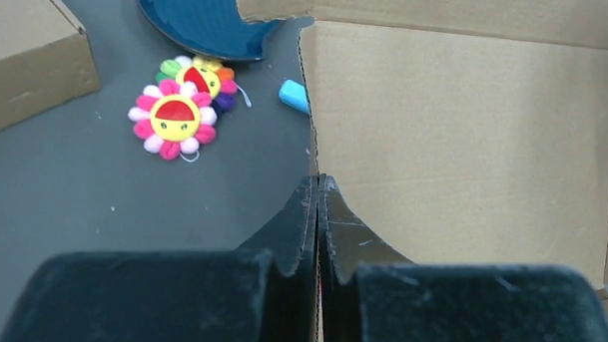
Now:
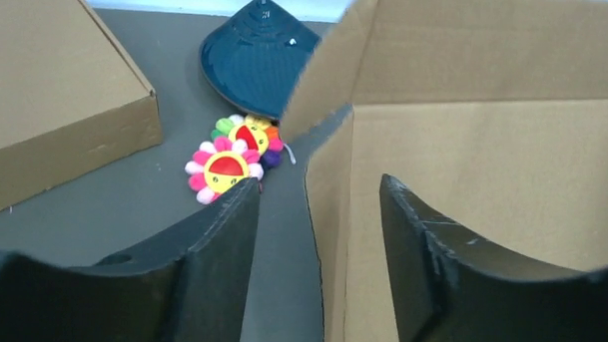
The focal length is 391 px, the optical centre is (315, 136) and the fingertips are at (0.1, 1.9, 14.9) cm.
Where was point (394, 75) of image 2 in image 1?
out of view
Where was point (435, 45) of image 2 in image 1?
out of view
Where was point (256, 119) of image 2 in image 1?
[205, 60]
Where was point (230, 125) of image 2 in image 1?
[176, 67]
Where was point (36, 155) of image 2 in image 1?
out of view
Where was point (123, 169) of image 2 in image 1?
[56, 118]
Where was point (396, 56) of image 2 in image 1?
out of view
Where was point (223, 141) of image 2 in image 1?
[169, 84]
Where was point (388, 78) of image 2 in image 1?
out of view
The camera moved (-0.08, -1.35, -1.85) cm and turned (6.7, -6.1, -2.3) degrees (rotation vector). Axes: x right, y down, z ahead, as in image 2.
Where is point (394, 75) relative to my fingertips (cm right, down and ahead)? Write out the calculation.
Same point in image 1: out of view, so can't triangulate
Depth ≈ 17.6 cm
Right of the camera = (x - centre x) × depth / focal length = (394 - 315) × 17.6 / 391 = 3.6 cm
Down from the camera = (y - centre y) × depth / focal length = (75 - 136) × 17.6 / 391 = -2.7 cm
Offset = (right, down, depth) - fingertips = (3.6, -2.7, 17.6) - (0.1, 1.9, 14.9) = (3.5, -4.6, 2.7) cm
If I closed now, would that point be between the fingertips? no
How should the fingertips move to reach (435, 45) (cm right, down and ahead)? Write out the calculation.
Same point in image 1: out of view, so can't triangulate
Depth ≈ 17.0 cm
Right of the camera = (x - centre x) × depth / focal length = (435 - 315) × 17.0 / 391 = 5.2 cm
Down from the camera = (y - centre y) × depth / focal length = (45 - 136) × 17.0 / 391 = -4.0 cm
Offset = (right, down, depth) - fingertips = (5.2, -4.0, 17.0) - (0.1, 1.9, 14.9) = (5.1, -5.9, 2.1) cm
If I closed now, would that point be between the fingertips? no
